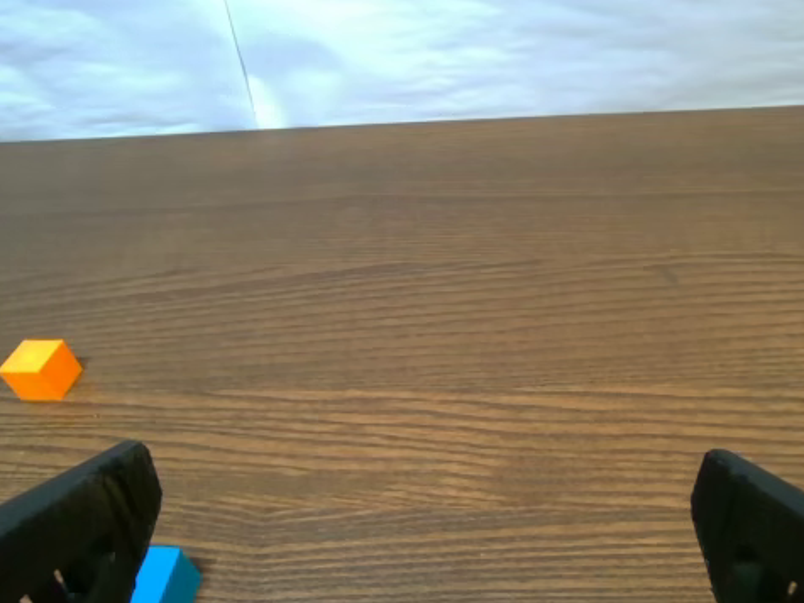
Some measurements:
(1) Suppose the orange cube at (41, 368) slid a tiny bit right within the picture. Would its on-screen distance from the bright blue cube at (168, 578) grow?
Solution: no
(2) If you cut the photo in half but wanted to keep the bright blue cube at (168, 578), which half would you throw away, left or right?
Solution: right
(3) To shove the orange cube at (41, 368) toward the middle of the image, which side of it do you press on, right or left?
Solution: left
